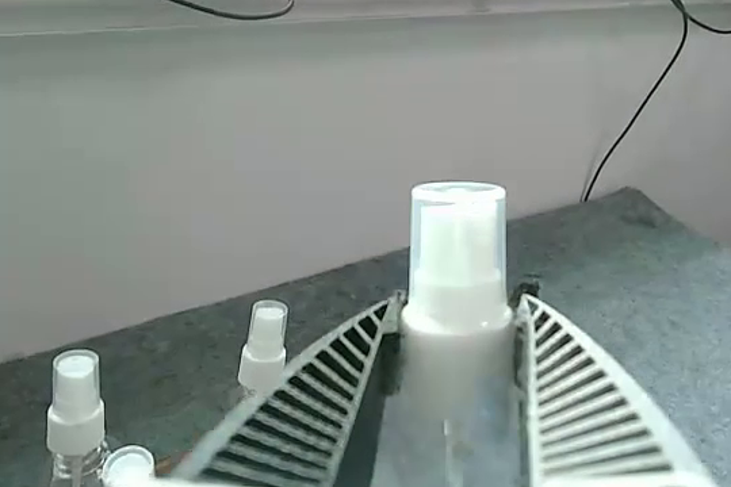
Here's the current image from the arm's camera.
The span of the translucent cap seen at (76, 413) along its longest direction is 5 cm.
